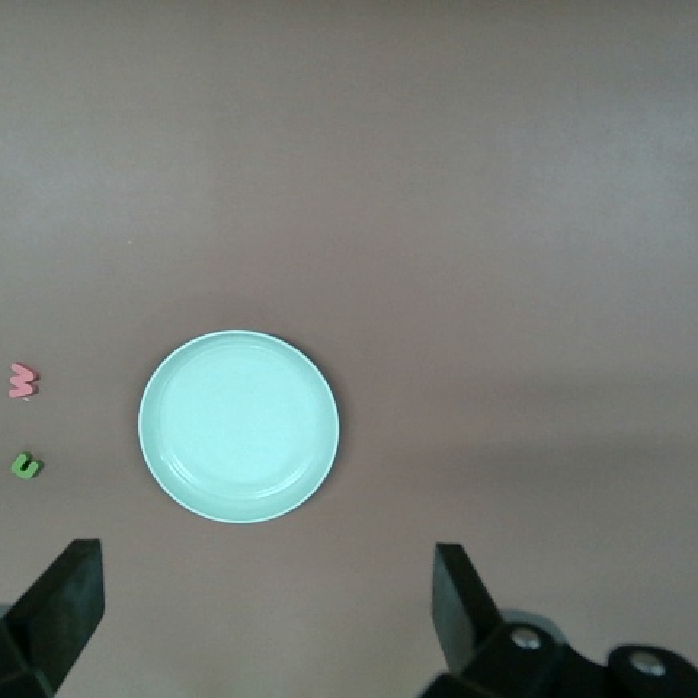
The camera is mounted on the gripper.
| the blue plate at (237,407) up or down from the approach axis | Down. |
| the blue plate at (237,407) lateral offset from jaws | Left 2 in. |
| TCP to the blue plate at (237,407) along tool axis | 16 in. |
